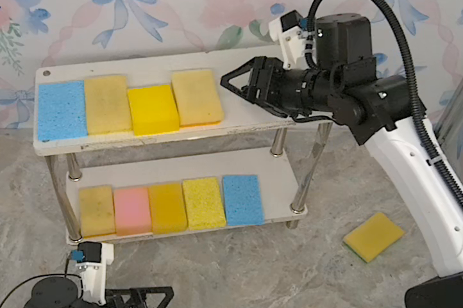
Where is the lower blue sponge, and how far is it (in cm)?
(61, 105), 76.6 cm
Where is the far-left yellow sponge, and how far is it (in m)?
(168, 212), 0.970 m
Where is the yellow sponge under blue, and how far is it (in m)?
(107, 98), 0.768 m
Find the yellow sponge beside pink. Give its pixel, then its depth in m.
(204, 209), 0.986 m
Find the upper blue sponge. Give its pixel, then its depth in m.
(242, 192), 1.015 m
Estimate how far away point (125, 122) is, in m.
0.735
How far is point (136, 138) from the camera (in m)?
0.743
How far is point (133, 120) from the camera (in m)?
0.733
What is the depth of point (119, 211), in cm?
96.5
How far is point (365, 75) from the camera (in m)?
0.605
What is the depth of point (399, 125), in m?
0.549
